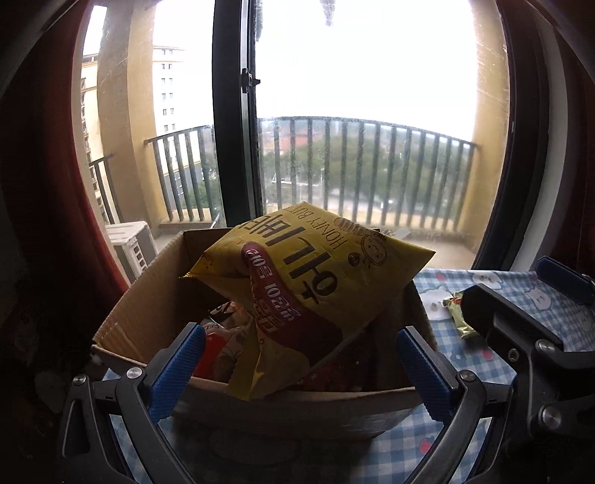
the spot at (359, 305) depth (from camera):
0.120 m
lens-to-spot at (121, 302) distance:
0.149 m
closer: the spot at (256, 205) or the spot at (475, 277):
The spot at (475, 277)
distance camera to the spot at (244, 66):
0.354 m
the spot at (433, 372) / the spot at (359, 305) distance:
0.057 m
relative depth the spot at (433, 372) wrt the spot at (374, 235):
-0.063 m
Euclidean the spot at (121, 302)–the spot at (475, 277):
0.593 m
